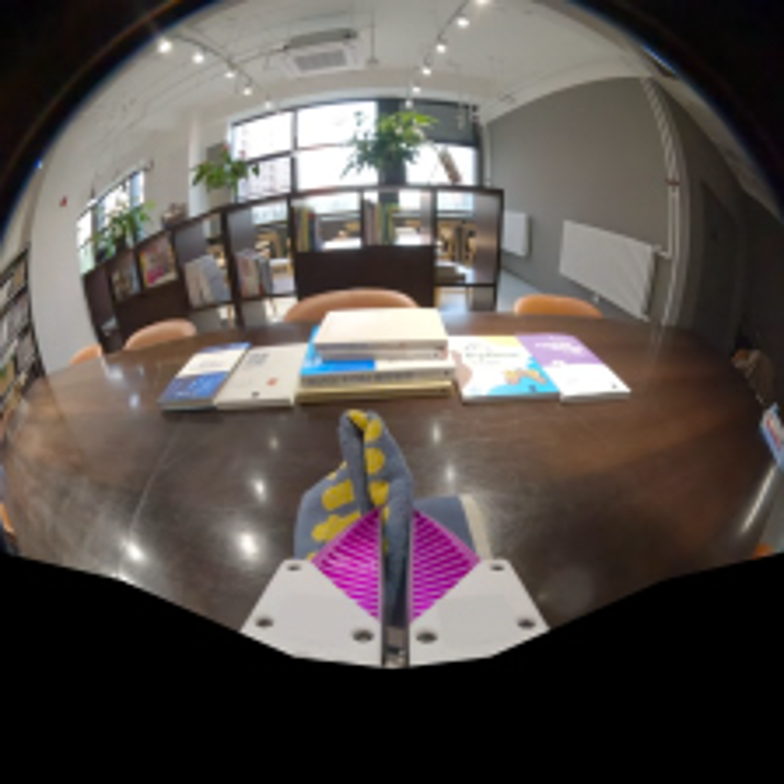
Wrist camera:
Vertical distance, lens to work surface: 30 cm
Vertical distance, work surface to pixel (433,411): 0 cm
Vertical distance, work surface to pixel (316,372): 5 cm
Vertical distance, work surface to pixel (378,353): 6 cm
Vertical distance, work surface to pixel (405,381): 3 cm
